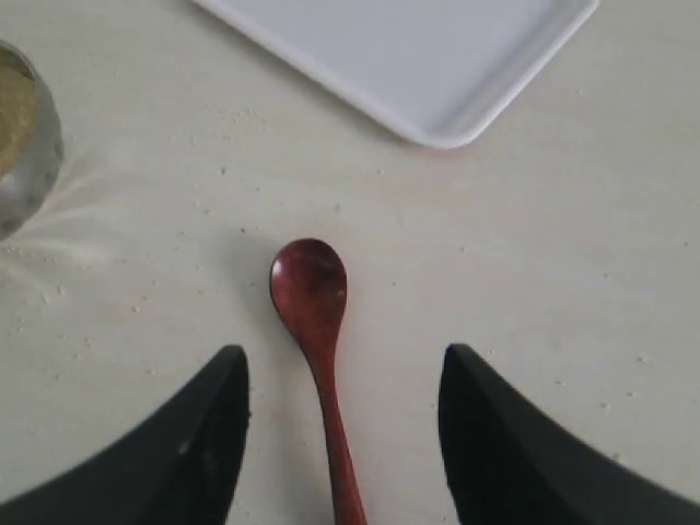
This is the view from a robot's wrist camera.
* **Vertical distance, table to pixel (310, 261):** 2.2 cm.
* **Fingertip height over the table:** 15.6 cm.
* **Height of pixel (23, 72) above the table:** 5.8 cm.
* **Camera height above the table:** 27.8 cm.
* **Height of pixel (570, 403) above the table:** 0.0 cm.
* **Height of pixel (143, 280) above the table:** 0.0 cm.
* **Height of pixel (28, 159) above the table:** 5.6 cm.
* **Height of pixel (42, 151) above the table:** 5.1 cm.
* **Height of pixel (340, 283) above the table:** 1.9 cm.
